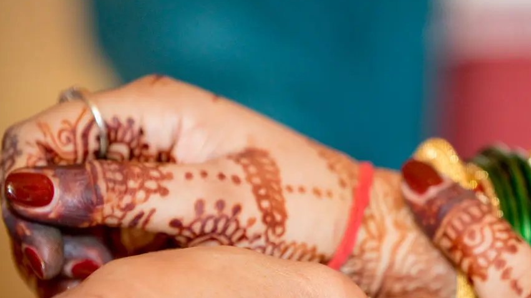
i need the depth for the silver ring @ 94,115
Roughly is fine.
From the lens, the silver ring @ 94,115 is about 345 mm away.
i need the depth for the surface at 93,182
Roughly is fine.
From the lens, the surface at 93,182 is about 326 mm away.
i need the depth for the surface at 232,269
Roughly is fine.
From the lens, the surface at 232,269 is about 312 mm away.
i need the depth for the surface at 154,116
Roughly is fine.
From the lens, the surface at 154,116 is about 353 mm away.
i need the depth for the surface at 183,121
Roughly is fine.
From the lens, the surface at 183,121 is about 358 mm away.
